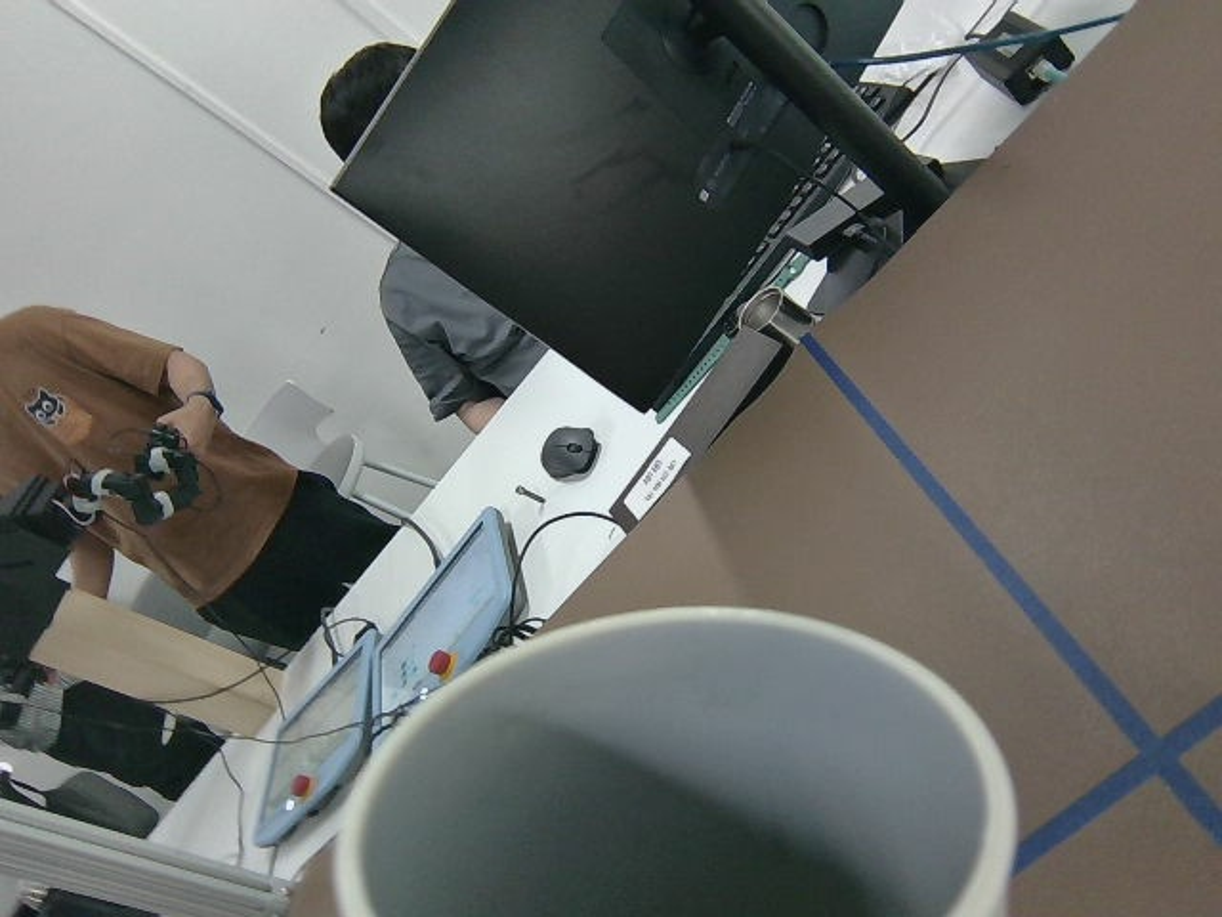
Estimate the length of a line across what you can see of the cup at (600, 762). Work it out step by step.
Physical size ~ 9.0 cm
Edge pixels: (371, 762), (1003, 762)
Size in pixels = 1003 - 371 = 632 px
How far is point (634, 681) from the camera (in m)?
0.157
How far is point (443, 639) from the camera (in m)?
1.130
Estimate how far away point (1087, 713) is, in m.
0.391
